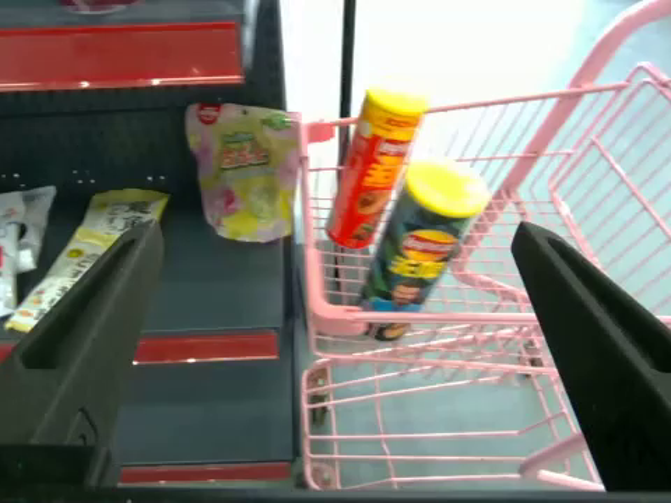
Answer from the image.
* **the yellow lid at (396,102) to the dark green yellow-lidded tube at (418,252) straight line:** 157 millimetres.
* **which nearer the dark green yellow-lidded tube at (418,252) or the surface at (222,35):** The surface at (222,35).
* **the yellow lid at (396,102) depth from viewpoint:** 454 millimetres.
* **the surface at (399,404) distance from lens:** 1126 millimetres.
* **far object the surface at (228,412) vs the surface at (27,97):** The surface at (228,412).
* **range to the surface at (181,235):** 727 millimetres.
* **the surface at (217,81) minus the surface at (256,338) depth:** -305 millimetres.
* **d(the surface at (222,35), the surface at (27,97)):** 503 millimetres.
